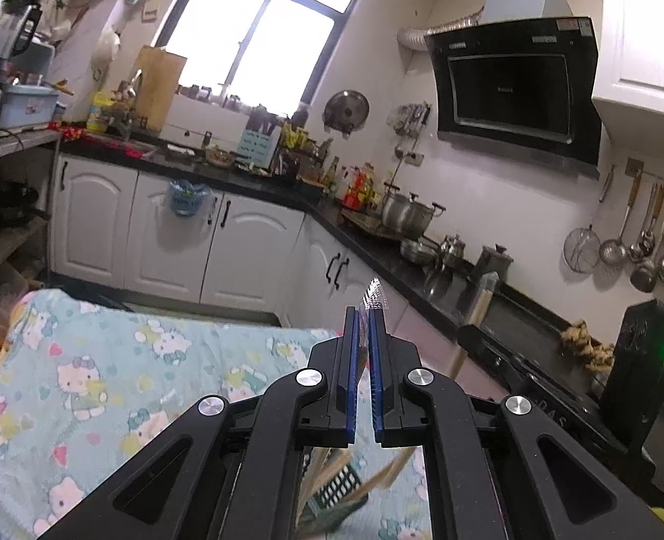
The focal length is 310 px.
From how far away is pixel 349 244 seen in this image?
1.107 m

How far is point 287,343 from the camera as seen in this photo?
0.680 metres

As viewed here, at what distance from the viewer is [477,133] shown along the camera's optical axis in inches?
47.51

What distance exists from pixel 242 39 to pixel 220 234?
1.278 metres

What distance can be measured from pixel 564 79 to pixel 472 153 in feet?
2.191

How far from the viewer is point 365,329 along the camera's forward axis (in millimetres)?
114

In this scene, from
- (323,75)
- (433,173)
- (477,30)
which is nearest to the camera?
(477,30)

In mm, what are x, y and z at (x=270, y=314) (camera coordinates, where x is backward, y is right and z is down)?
(-1677, -338, 245)

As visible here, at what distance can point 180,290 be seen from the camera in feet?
4.695

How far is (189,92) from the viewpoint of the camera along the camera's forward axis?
1.493 meters

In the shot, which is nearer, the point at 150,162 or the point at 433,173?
the point at 150,162

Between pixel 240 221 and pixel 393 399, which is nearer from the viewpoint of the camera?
pixel 393 399

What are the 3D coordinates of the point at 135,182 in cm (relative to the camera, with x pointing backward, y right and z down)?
(-110.5, -85.2, -35.0)

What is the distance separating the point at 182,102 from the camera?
1.480 metres

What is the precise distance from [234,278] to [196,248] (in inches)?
9.91

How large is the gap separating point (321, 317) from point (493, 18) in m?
1.483

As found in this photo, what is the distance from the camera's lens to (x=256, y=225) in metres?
1.422

